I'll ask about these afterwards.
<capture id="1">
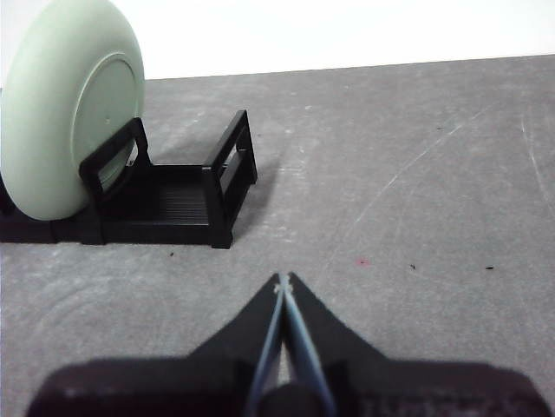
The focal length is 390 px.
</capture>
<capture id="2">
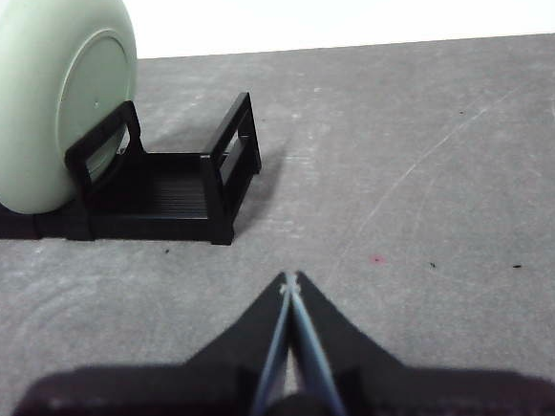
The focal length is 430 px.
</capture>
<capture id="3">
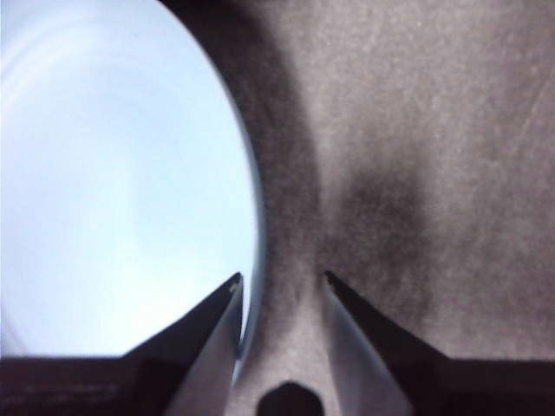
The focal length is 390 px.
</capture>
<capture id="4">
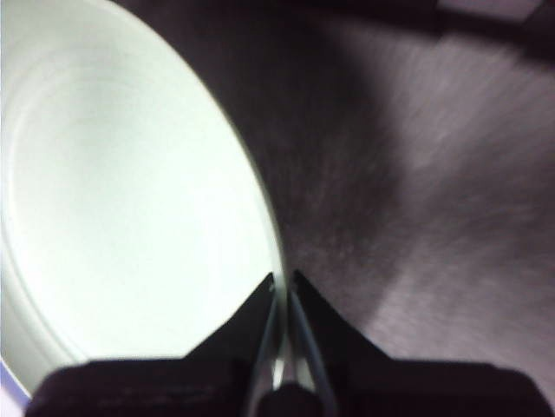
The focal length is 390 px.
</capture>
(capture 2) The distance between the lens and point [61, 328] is 28 cm.
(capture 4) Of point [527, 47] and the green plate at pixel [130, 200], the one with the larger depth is the green plate at pixel [130, 200].
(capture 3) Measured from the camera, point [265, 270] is 15 cm away.
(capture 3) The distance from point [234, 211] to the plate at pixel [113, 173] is 7 cm.
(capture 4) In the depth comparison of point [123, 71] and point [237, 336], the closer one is point [237, 336].
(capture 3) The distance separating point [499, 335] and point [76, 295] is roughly 18 cm.
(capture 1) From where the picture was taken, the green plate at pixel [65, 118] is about 28 cm away.
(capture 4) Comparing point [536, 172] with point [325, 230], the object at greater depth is point [325, 230].
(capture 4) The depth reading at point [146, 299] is 18 cm.
